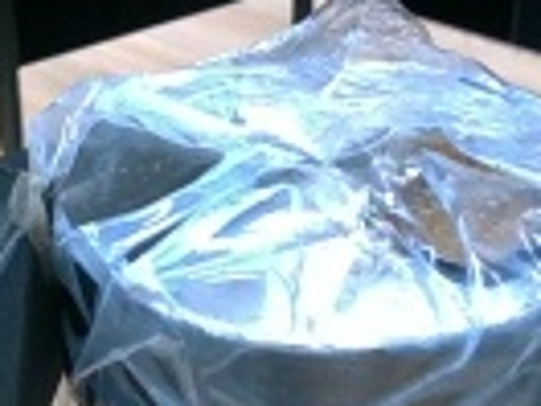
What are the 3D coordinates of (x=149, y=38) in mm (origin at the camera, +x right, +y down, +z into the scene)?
(-81, -110, 588)

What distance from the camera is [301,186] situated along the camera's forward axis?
68mm

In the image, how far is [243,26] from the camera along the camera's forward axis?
0.61 metres

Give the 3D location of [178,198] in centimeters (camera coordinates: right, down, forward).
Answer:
(-0.7, 0.0, 6.8)

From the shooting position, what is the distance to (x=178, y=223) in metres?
0.07

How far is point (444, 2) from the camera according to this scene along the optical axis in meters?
1.51

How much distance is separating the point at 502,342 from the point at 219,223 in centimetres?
2.1

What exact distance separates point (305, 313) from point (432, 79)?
0.03 m

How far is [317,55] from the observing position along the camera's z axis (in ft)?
0.28

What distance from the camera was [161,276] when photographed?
0.06 meters

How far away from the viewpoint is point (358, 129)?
74 millimetres

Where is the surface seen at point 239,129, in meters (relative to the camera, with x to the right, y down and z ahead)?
(-0.003, -0.006, 0.075)

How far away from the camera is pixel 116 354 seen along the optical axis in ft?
0.21

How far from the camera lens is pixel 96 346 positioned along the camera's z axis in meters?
0.07
